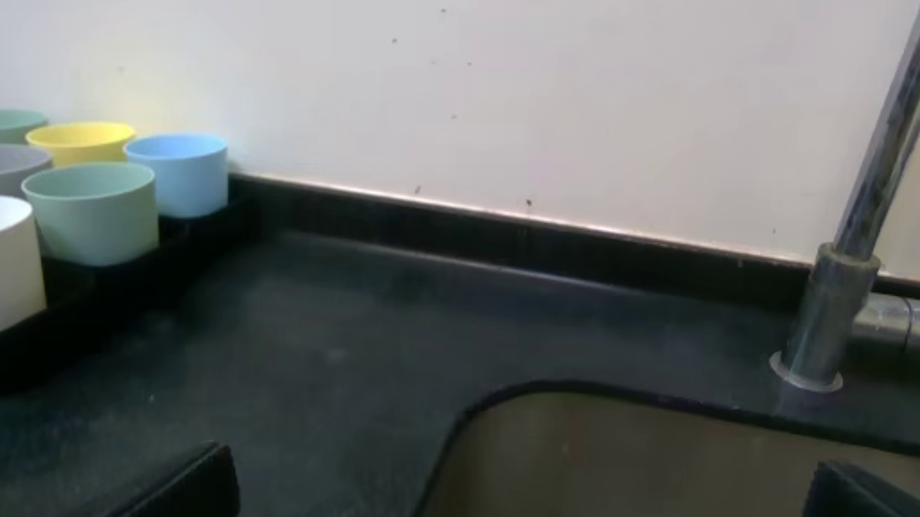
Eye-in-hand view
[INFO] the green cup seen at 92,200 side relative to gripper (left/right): left
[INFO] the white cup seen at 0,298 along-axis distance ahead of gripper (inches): 7.8
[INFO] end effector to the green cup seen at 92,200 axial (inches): 10.6
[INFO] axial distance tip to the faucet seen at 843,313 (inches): 9.3
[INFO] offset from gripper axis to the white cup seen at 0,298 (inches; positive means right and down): [-11.5, 3.4]
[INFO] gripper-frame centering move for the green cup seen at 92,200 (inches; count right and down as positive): [-11.0, 2.2]
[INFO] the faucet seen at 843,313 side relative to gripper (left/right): right
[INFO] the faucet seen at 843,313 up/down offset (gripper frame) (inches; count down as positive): 4.5
